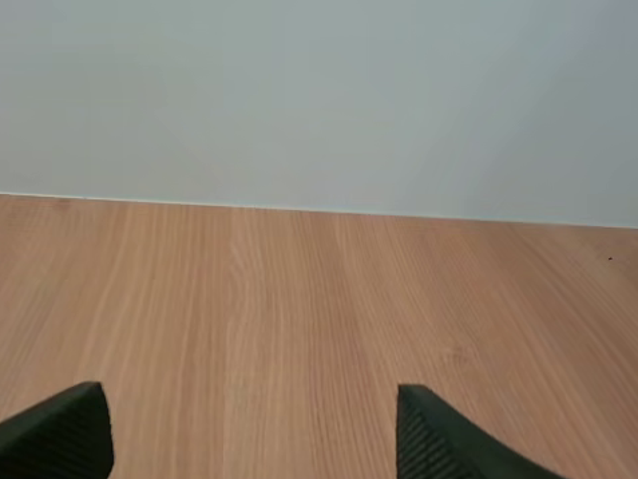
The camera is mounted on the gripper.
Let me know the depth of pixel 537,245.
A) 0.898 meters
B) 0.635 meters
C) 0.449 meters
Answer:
C)
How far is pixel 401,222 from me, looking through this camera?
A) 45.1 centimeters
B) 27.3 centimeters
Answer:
A)
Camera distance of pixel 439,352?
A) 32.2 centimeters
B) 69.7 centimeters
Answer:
A)
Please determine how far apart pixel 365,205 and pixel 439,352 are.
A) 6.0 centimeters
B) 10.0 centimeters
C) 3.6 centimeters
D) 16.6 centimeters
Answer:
D)
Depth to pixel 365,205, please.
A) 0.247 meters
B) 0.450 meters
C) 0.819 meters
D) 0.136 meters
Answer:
B)
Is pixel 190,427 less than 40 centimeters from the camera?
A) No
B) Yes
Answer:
B)
